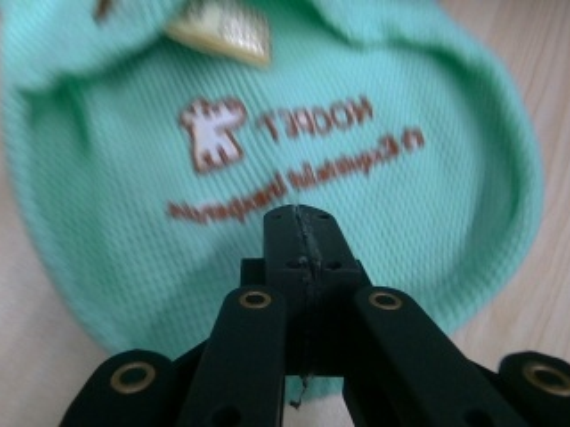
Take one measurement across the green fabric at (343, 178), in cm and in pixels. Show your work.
True span ≈ 17.8 cm
Opposite edges: (13, 178), (542, 178)
Apparent span = 542 − 13 = 529 px
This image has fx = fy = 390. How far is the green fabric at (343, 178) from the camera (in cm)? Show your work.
Distance from the camera = focal length × true span ÷ apparent span = 390 × 17.8 ÷ 529 = 13.1 cm
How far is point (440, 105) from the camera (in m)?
0.144
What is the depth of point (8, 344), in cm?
10.1
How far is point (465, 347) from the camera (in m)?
0.122
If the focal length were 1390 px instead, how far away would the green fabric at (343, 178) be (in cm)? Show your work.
Distance from the camera = focal length × true span ÷ apparent span = 1390 × 17.8 ÷ 529 = 46.8 cm
